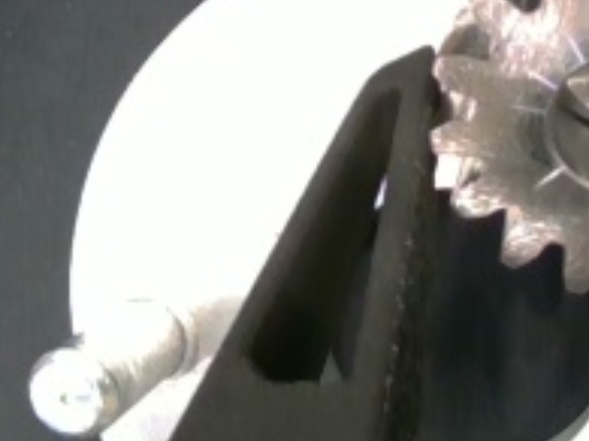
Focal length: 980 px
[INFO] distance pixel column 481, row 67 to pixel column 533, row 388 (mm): 81
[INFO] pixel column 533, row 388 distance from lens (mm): 166
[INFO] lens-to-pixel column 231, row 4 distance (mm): 160
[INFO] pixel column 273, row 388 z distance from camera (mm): 80
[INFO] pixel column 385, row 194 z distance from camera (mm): 100
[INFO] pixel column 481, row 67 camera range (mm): 103
